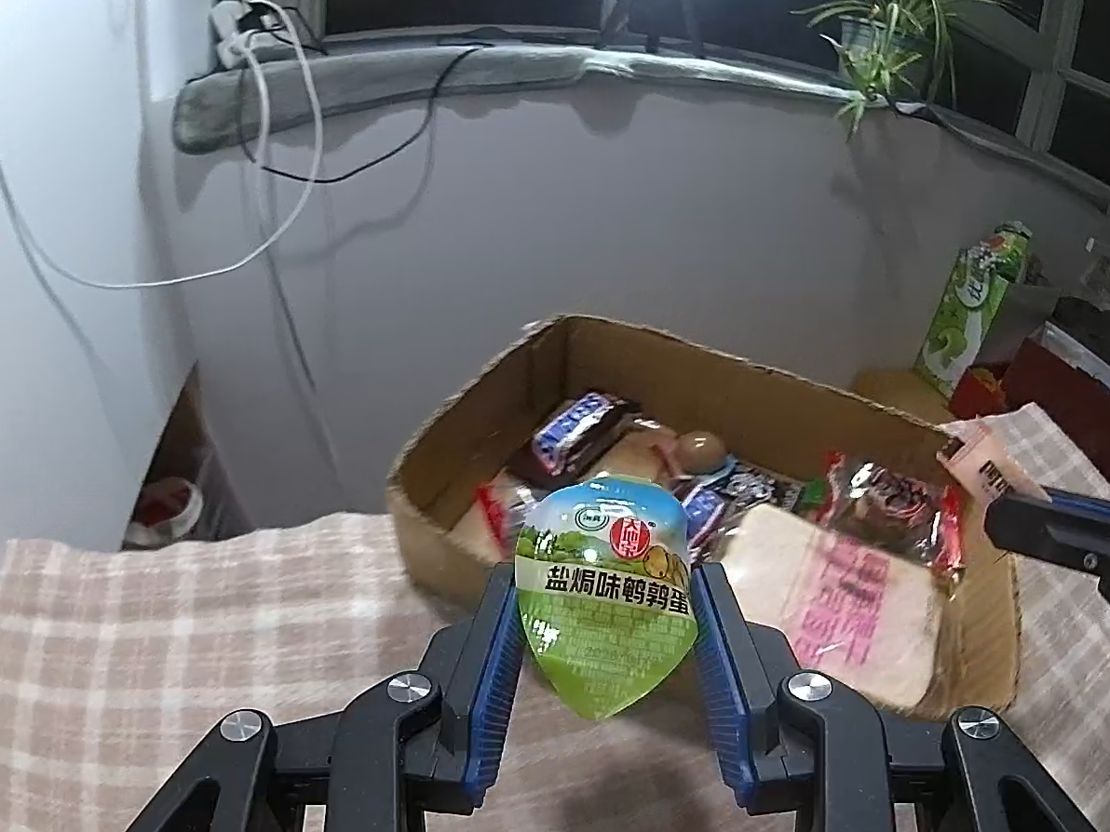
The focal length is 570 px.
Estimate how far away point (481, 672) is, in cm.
8.3
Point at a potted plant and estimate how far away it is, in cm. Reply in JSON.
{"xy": [891, 50], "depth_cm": 48.5}
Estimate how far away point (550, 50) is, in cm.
47.3
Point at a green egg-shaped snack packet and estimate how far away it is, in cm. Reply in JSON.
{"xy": [602, 550], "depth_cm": 11.1}
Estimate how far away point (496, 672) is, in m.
0.09
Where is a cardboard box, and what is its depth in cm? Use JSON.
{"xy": [783, 420], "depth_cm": 30.8}
